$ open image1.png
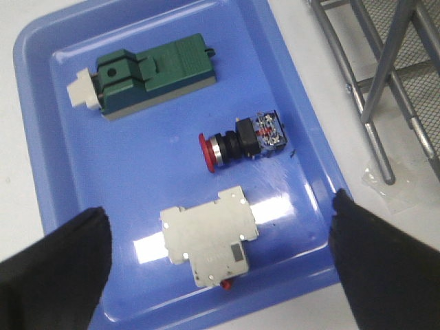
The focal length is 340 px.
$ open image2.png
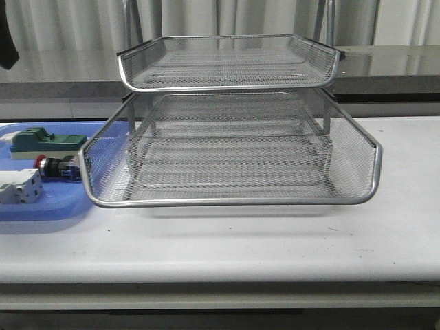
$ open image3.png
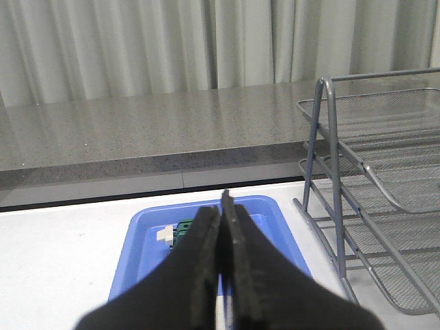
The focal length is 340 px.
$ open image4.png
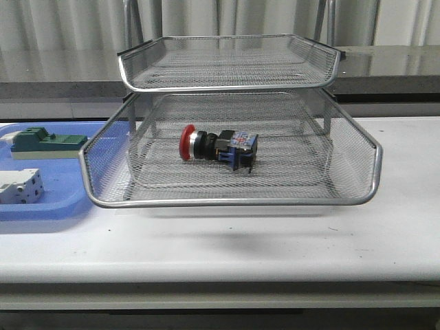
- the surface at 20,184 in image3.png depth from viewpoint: 705mm
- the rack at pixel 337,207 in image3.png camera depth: 438mm
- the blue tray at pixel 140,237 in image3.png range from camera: 576mm
